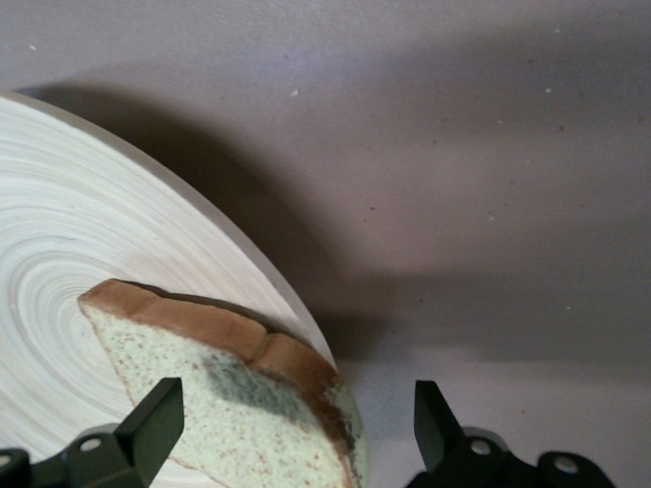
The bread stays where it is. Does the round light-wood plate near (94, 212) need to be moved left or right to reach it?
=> right
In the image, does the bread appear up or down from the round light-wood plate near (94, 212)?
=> down
